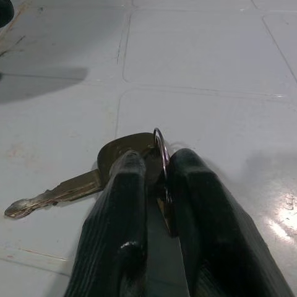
Q: The keys at (x=76, y=183) is how far from the camera?
A. 11.3 cm B. 5.7 cm
A: A
Q: At what distance from the camera does point (x=238, y=163) appear?
A. 2.8 cm B. 7.4 cm C. 12.1 cm D. 4.6 cm
A: C
Q: What's the depth of point (x=119, y=136) in this frame?
A. 21.7 cm B. 8.1 cm C. 13.2 cm D. 4.9 cm
A: C
Q: Looking at this photo, is point (x=146, y=39) farther from the camera than point (x=30, y=247)?
A. No B. Yes
A: B
Q: I'd like the distance from the camera to point (x=159, y=47).
A. 8.7 cm B. 18.2 cm
A: B
